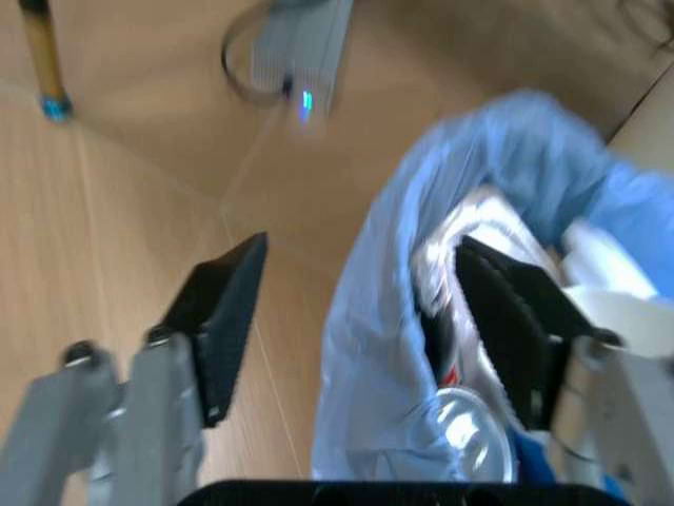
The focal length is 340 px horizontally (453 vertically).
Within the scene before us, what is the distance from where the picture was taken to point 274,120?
53.8 centimetres

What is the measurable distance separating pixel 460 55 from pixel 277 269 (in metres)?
0.604

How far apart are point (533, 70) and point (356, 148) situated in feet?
1.844

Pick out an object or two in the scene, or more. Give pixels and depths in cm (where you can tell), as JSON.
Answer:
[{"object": "crushed can", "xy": [463, 444]}, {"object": "puffy light-blue bag", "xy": [506, 158], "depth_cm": 22.9}]

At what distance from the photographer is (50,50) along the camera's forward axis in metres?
0.393

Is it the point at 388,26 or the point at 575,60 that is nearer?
the point at 388,26

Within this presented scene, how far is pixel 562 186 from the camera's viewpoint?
0.243 meters

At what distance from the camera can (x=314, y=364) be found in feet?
1.315

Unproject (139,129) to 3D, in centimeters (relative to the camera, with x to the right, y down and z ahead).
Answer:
(-26.8, -12.9, 46.6)

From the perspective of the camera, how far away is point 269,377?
0.379m

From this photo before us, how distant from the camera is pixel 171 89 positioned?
510 mm

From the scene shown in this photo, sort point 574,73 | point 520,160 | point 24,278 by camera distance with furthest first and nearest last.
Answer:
point 574,73, point 24,278, point 520,160

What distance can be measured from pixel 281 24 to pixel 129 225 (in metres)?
0.353

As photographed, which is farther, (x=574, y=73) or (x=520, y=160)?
(x=574, y=73)

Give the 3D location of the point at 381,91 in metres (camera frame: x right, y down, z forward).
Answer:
(0.089, -0.231, 0.642)

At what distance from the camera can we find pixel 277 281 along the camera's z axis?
1.407 feet

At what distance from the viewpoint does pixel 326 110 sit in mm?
571

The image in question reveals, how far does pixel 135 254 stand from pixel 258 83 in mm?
285
